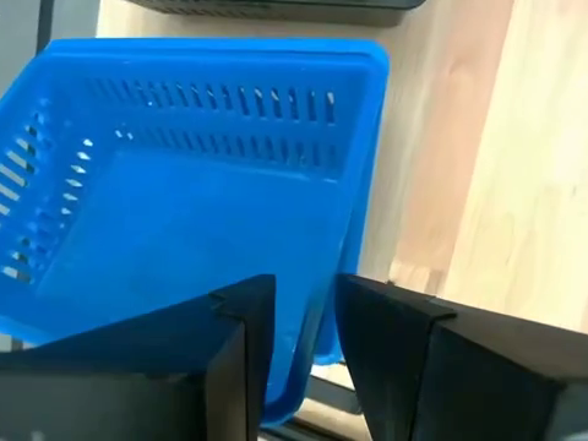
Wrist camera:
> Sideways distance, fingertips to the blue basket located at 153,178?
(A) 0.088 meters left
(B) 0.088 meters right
A
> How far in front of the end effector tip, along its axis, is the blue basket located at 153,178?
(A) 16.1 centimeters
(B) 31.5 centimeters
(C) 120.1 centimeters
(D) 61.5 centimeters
A
